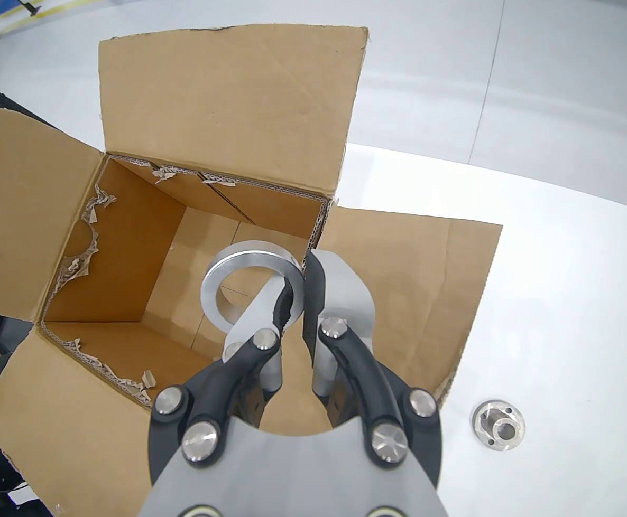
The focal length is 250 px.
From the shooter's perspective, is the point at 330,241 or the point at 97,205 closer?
the point at 330,241

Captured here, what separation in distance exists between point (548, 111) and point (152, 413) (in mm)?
1383

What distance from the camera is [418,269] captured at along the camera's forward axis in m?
0.162

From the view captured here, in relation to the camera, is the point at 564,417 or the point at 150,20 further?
the point at 150,20

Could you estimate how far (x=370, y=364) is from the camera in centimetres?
7.5

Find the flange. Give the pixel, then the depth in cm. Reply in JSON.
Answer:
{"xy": [498, 419], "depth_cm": 29.3}

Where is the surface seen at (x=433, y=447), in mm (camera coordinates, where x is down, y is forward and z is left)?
(46, 62, -29)

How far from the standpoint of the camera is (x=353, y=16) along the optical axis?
120.9 cm

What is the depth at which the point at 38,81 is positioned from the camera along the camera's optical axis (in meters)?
1.589

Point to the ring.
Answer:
(255,249)

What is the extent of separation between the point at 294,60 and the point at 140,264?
0.369 metres

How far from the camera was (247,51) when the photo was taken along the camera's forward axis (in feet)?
0.731

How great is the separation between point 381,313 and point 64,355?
1.085 ft

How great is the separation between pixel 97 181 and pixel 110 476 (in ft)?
1.047

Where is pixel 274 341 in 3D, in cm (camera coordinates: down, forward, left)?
(2.8, 8.4, 1.3)

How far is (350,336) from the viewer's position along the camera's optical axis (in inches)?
3.25

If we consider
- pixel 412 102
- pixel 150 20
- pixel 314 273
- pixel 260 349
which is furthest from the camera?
pixel 150 20

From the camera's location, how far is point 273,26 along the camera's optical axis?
20.8 centimetres

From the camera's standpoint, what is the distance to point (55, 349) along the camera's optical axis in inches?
10.28
